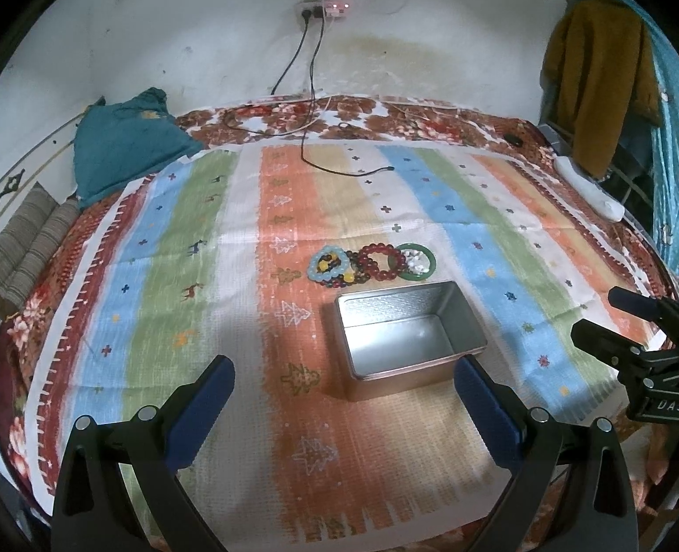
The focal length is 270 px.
[request] Identify whichever of the surface at (x=459, y=449) and the surface at (x=355, y=154) lies farther from the camera.
[reply] The surface at (x=355, y=154).
[request] Estimate the real-world distance between the surface at (x=459, y=449) and the surface at (x=323, y=54). Use meters.
[reply] 1.156 meters.
[request] What's the camera depth reading for the surface at (x=295, y=415) in meters?
[reply] 0.236 meters.
